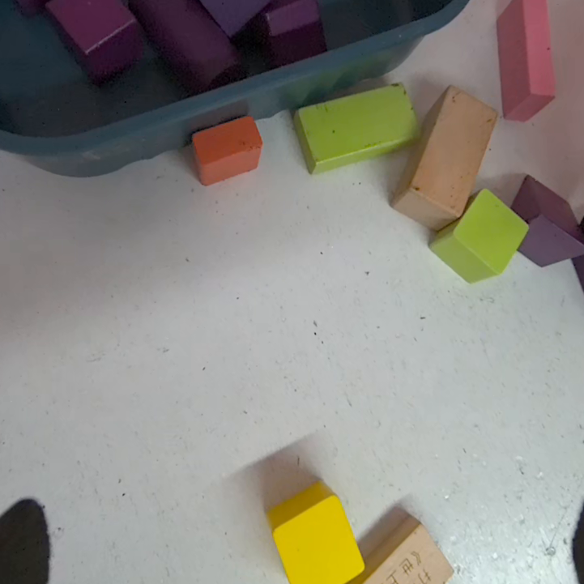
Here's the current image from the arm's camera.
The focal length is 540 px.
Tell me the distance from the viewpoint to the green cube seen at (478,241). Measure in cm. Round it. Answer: About 25 cm.
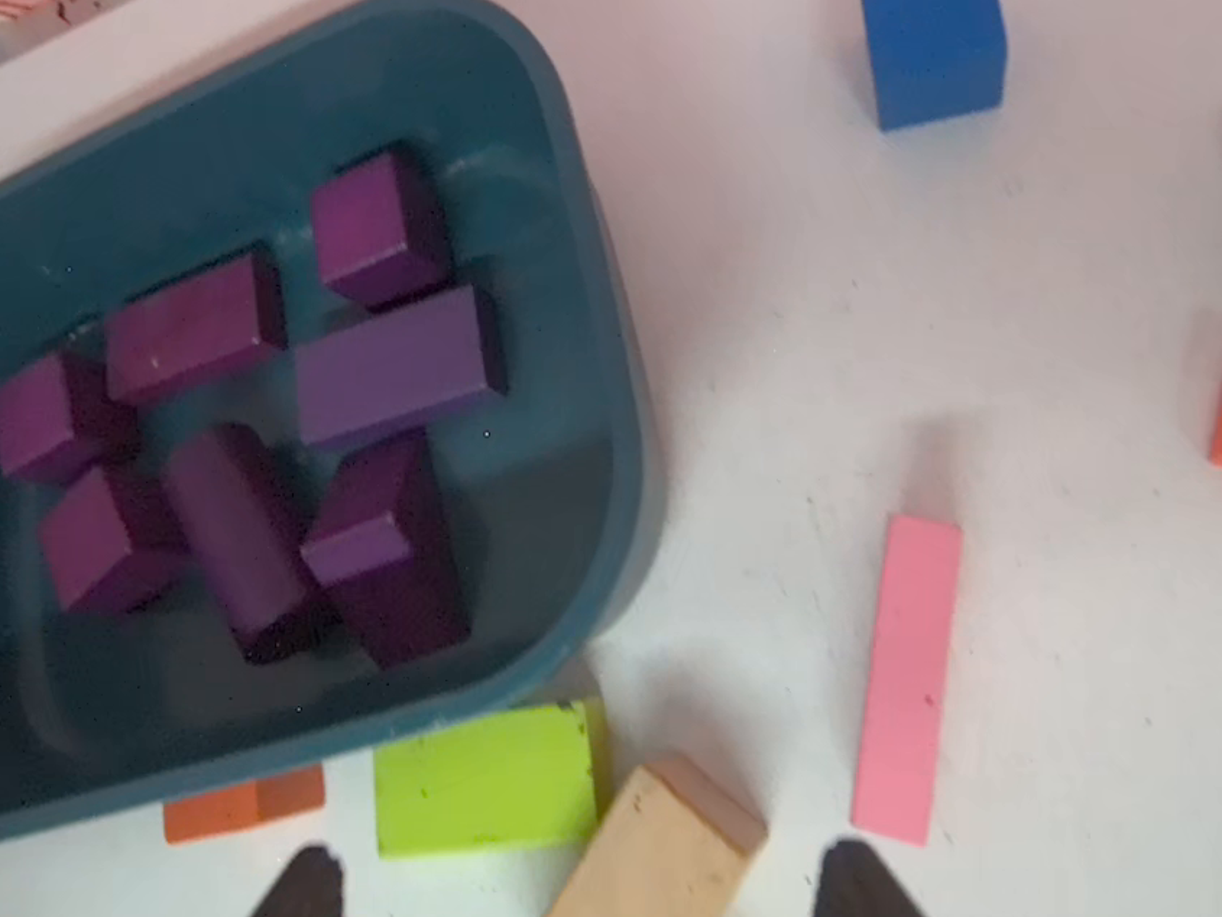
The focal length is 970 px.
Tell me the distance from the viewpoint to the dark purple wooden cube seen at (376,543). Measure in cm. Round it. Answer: About 25 cm.
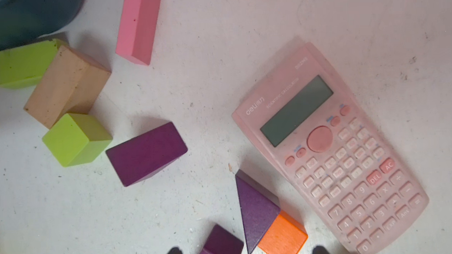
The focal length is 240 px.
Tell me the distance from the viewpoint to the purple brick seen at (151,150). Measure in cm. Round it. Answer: About 19 cm.
